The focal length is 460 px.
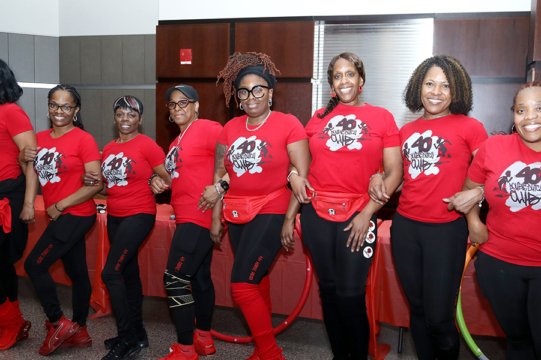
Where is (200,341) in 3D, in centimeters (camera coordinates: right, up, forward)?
(-44, -102, 288)

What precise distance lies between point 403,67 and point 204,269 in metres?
2.85

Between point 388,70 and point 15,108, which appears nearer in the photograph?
point 15,108

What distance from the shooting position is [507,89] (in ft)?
13.5

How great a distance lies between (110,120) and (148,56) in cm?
98

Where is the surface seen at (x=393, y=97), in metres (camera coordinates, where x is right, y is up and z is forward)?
(1.21, 0.81, 4.52)

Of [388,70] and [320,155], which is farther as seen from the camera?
[388,70]

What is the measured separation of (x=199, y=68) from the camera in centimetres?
501

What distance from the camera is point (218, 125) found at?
2775 mm

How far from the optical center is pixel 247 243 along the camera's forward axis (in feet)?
7.78

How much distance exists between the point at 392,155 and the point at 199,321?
63.8 inches

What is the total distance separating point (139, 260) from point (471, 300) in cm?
240

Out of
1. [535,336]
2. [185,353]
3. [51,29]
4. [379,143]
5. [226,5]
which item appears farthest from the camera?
[51,29]

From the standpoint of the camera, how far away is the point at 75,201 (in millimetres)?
2818

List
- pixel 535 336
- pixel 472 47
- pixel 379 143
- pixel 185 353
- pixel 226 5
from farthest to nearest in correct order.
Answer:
pixel 226 5 > pixel 472 47 > pixel 185 353 > pixel 379 143 > pixel 535 336

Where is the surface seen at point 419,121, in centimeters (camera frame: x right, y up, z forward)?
(70, 27, 214)

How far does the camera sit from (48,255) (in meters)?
2.82

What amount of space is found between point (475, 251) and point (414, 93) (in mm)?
1098

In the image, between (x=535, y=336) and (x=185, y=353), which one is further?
(x=185, y=353)

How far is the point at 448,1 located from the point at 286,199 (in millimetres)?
3008

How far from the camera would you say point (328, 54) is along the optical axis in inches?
183

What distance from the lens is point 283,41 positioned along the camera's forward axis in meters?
4.72

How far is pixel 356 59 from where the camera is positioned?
2.20 metres
